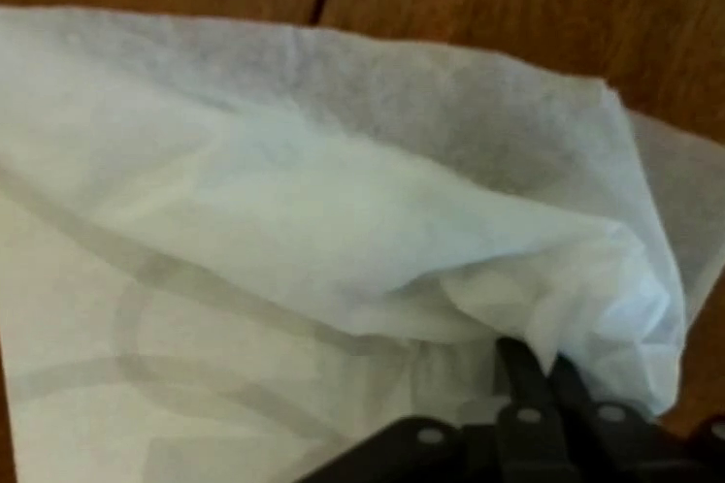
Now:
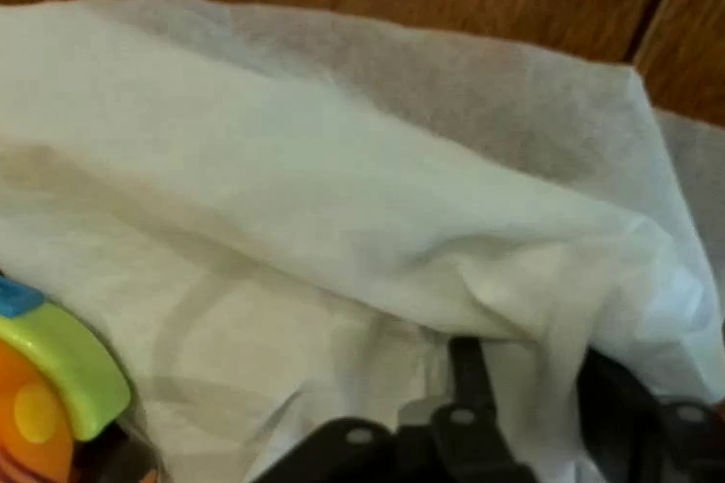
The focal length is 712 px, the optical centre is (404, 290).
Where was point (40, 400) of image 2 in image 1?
out of view
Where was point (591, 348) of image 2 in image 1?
moved
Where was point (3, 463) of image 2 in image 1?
out of view
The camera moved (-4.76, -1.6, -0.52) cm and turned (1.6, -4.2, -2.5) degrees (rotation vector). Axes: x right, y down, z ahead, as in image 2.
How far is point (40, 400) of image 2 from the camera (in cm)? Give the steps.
In image 1: out of view, so can't triangulate
Estimated depth ≈ 14.7 cm
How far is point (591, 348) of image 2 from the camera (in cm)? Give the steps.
In image 1: it moved, so can't triangulate
Estimated depth ≈ 15.7 cm
